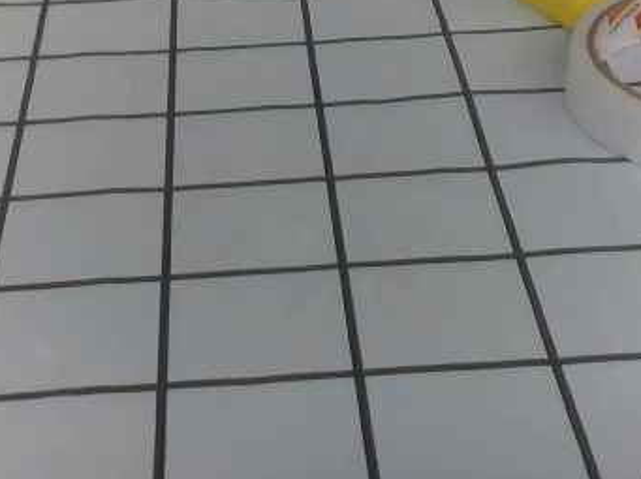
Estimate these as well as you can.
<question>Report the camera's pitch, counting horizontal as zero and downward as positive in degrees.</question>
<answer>roughly 39 degrees</answer>
